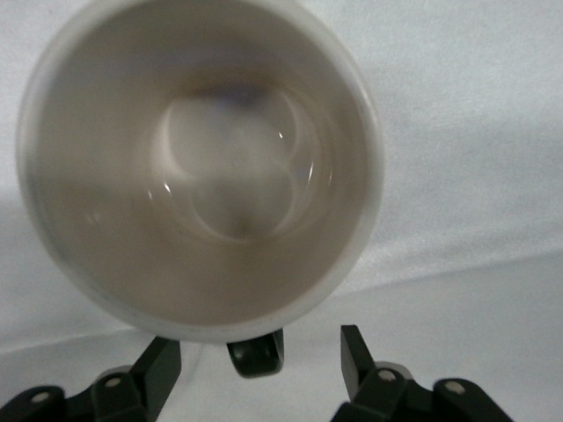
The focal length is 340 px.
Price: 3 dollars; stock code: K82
- what is distance of the mug at (203, 167) to the camera
In centimeters, please. No need to be exact.
- In camera coordinates, the mug at (203, 167) has a depth of 17 cm.
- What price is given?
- The price given is 3 dollars.
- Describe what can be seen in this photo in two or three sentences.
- A whitish mug with a dark handle is seen from above, and it looks empty. It rests on a pale, slightly creased cloth. Two black gripper fingers reach in from the bottom edge.
- Determine the distance from pixel (258, 62) to pixel (337, 374). In centimeters, please. No need to be exact.
- The distance separating pixel (258, 62) and pixel (337, 374) is roughly 17 cm.
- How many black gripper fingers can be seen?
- Two black gripper fingers can be seen.
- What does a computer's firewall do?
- Filters network traffic
- Kindly provide the distance between the mug at (203, 167) and pixel (418, 291). In centimeters, please. No need to be exact.
- The real-world distance between the mug at (203, 167) and pixel (418, 291) is approximately 13 cm.
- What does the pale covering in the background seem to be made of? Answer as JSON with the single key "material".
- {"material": "fabric"}
